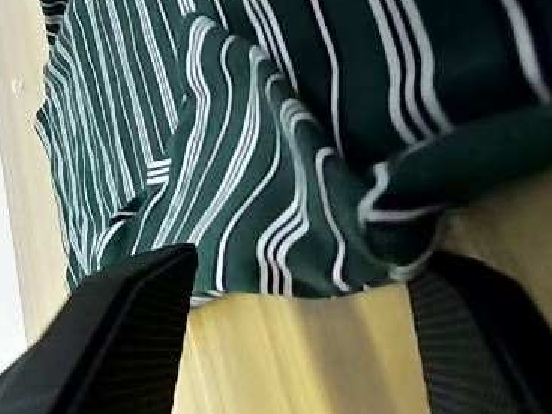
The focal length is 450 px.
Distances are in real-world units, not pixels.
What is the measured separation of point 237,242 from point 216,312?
0.184 ft

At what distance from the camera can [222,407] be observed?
17.2 cm

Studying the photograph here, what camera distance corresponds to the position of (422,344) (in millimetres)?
86

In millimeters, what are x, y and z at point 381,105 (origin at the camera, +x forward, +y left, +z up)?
(89, -21, 20)

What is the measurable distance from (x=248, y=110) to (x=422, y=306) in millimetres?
70

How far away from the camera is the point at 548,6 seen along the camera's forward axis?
2.60 inches

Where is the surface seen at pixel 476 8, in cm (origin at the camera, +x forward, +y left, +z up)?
(7.3, -3.2, 3.2)

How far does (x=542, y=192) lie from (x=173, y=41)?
0.470 ft

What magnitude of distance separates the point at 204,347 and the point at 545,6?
6.27 inches

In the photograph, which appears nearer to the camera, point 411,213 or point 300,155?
point 411,213

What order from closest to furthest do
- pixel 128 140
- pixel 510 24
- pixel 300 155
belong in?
1. pixel 510 24
2. pixel 300 155
3. pixel 128 140

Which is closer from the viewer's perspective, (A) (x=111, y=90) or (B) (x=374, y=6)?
(B) (x=374, y=6)

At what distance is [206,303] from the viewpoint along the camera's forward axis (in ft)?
0.583

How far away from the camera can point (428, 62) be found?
3.15 inches

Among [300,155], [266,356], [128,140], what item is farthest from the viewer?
[128,140]

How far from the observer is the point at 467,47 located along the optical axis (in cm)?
7.5

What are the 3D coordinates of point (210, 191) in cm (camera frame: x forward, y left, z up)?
(14.3, 2.1, 0.5)

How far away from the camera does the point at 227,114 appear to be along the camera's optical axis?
13.5cm

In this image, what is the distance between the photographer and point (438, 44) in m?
0.078

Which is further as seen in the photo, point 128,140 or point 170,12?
point 128,140

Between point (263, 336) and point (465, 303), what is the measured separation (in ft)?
0.301

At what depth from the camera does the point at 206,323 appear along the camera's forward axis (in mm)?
180

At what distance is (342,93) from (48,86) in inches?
12.56
